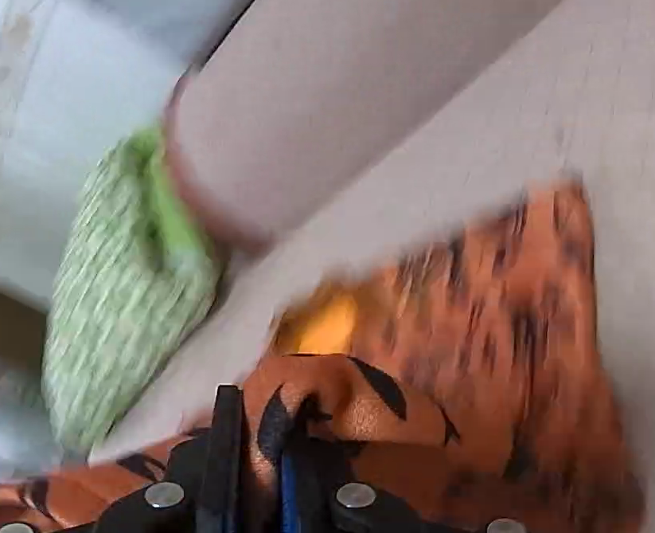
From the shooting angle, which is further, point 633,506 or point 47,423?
point 47,423

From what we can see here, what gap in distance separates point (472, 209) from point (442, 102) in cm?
18.9

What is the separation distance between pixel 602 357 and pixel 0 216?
4.624 ft

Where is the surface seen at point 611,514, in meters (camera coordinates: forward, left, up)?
(0.171, -0.132, -0.108)

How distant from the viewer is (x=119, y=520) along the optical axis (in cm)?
6.5

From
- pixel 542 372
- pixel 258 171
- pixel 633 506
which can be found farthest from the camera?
pixel 258 171

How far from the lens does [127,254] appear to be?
0.70 metres

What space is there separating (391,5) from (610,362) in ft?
1.33

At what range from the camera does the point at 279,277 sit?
598 millimetres

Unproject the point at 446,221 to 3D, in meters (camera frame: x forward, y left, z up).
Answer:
(0.402, -0.101, 0.037)

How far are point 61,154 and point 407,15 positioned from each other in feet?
2.92

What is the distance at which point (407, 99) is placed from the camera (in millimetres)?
524

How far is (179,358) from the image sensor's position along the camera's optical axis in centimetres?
72.1

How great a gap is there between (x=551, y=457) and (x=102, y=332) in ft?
2.26

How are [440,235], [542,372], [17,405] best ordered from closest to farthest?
[542,372] < [440,235] < [17,405]

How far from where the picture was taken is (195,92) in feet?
2.10

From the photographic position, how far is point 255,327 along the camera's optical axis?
0.58 meters

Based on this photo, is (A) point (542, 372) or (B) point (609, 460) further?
(A) point (542, 372)

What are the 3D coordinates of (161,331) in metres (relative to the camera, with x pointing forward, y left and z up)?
(0.703, 0.247, -0.098)

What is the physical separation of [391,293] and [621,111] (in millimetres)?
226

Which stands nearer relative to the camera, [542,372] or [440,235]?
[542,372]

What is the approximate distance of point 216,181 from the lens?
2.189 ft

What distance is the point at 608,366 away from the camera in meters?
0.23
